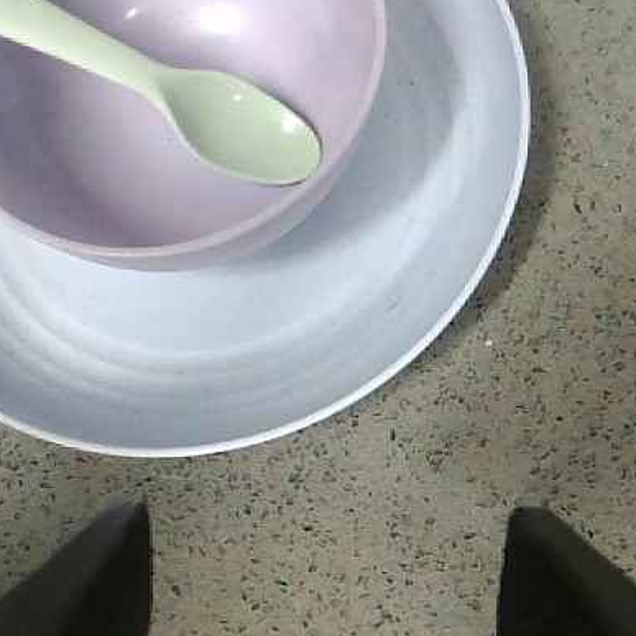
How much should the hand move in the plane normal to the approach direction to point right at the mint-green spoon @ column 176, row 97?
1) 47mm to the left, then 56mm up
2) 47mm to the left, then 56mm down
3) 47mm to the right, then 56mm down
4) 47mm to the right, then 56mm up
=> 1
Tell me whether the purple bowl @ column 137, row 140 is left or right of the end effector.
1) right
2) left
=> 2
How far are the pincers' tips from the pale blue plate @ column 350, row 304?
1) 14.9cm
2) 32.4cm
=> 1
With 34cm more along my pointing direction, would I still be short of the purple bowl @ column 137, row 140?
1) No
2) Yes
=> 1
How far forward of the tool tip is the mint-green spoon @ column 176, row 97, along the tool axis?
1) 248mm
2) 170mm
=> 2
